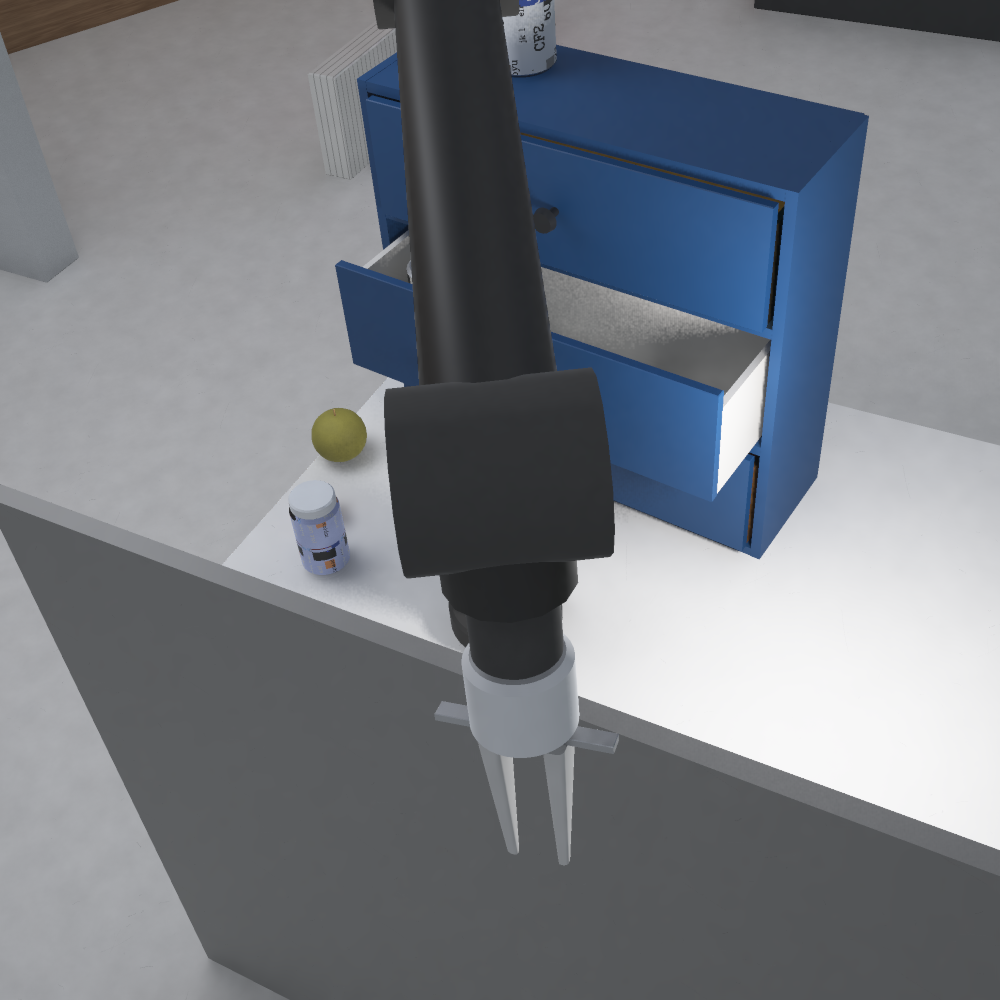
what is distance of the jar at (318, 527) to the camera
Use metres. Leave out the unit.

1.50

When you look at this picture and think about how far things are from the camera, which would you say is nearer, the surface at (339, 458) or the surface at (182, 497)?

surface at (339, 458)

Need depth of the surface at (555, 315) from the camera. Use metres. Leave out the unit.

1.56

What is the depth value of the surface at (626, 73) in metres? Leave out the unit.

1.38

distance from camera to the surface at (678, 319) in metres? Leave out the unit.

1.45

